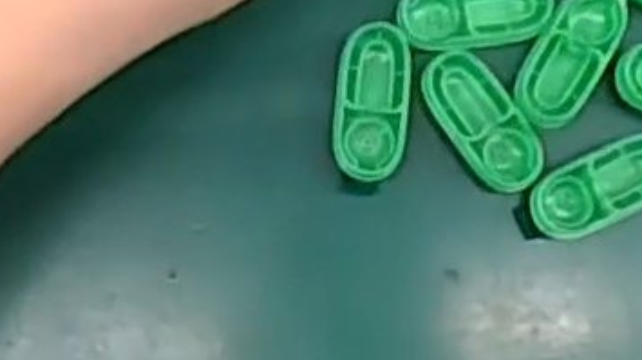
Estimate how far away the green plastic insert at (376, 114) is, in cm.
26.8
